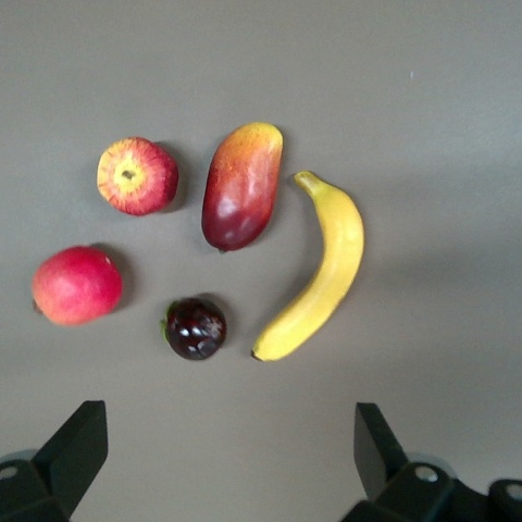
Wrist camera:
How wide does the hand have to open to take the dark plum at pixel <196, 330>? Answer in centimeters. 6.1 centimeters
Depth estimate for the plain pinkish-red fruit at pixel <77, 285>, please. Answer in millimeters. 380 millimeters
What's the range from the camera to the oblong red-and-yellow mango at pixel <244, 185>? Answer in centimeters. 36.6 centimeters
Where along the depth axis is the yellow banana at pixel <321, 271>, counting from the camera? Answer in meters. 0.398 meters
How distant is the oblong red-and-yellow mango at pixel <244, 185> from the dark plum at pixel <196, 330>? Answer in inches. 5.5 inches
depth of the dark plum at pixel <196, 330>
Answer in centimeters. 39.4 centimeters
